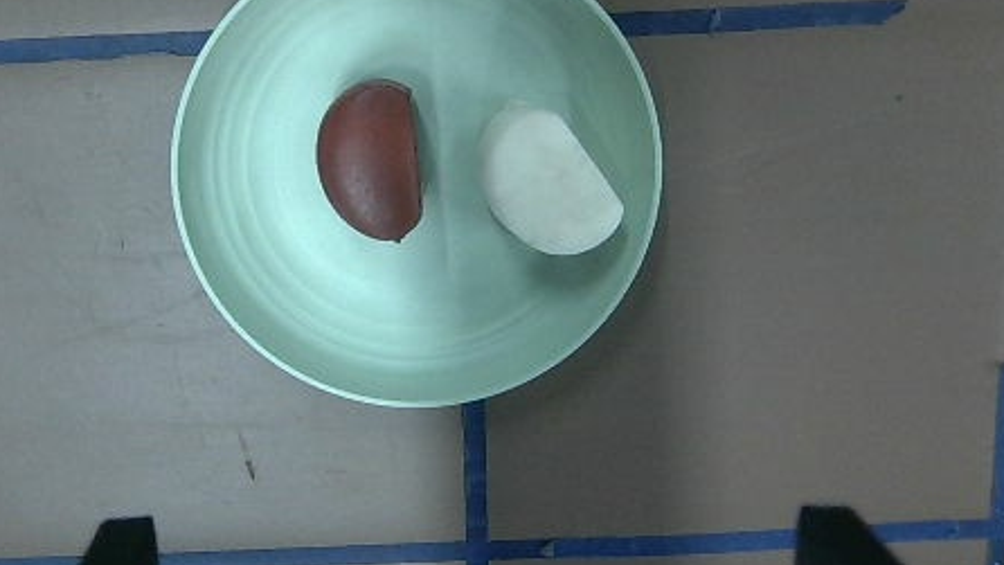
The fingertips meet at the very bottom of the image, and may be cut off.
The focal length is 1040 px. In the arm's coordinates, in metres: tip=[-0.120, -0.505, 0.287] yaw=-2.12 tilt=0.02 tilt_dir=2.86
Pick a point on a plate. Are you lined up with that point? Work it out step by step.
Plate: at (451, 316)
Where the gripper would land: (420, 226)
Gap right in the picture ≈ 0.013 m
Gap up in the picture ≈ -0.047 m
Picture right, in the arm's axes = (cos(yaw), sin(yaw)) = (cos(-2.12), sin(-2.12)) = (-0.522, -0.853)
Picture up, in the arm's axes = (-sin(yaw), cos(yaw)) = (0.853, -0.522)
Move = gap right × picture right + gap up × picture up = 0.013 × (-0.522, -0.853) + (-0.047) × (0.853, -0.522) = (-0.047, 0.013) m
New position = tip + move = (-0.120, -0.505) + (-0.047, 0.013) = (-0.167, -0.492) m
Length of the move = √((-0.047)² + 0.013²) = 0.049 m
Lined up (within 0.02 m)? 0.049 ≥ 0.02, so no
